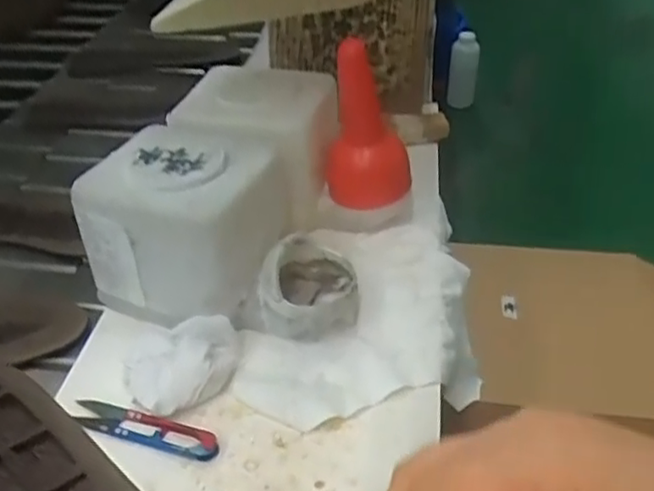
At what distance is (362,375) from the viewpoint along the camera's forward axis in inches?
17.78

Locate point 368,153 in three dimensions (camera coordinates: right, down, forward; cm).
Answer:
(3.3, -7.3, 53.2)

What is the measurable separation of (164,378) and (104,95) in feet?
2.067

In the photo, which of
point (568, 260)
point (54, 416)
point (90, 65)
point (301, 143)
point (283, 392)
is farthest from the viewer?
point (90, 65)

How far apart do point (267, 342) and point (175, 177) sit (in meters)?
0.134

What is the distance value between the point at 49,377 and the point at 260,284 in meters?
0.191

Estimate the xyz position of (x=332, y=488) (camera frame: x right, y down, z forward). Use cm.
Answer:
(0.3, 14.3, 39.4)

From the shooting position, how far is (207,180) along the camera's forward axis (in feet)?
1.457

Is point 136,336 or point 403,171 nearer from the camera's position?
point 136,336

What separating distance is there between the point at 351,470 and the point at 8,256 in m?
0.414

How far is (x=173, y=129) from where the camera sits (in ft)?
1.649

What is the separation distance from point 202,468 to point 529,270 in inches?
21.37

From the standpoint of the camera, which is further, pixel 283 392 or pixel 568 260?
pixel 568 260

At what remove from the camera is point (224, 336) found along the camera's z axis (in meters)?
0.465

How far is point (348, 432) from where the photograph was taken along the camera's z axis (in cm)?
42.4

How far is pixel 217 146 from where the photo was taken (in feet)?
1.562

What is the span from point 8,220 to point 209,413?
36.4 cm

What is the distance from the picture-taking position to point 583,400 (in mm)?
970

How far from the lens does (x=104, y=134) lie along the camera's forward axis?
81.0cm

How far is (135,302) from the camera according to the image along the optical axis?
1.617 ft

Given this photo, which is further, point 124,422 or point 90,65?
point 90,65

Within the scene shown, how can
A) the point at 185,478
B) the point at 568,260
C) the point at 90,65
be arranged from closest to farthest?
the point at 185,478, the point at 568,260, the point at 90,65

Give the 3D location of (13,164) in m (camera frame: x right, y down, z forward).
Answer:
(-0.358, -0.093, 0.768)
